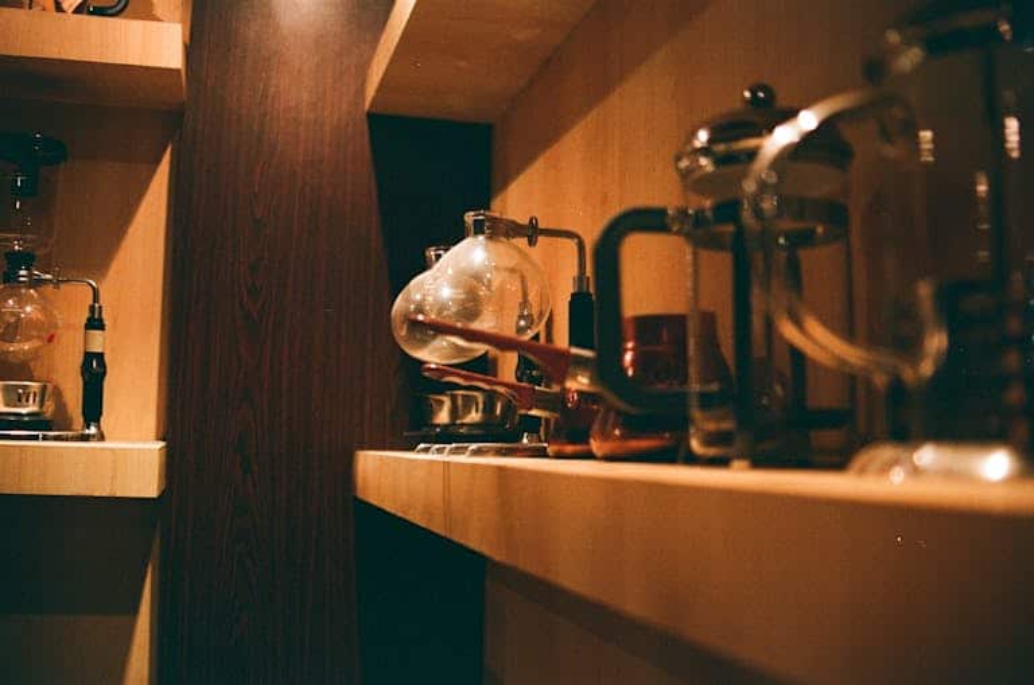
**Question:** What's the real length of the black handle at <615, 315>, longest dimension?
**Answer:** 11.4cm.

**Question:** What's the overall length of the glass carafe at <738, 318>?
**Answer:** 21.6cm.

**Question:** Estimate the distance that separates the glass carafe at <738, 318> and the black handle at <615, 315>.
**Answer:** 7.1cm.

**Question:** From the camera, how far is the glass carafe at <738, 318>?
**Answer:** 95.8cm.

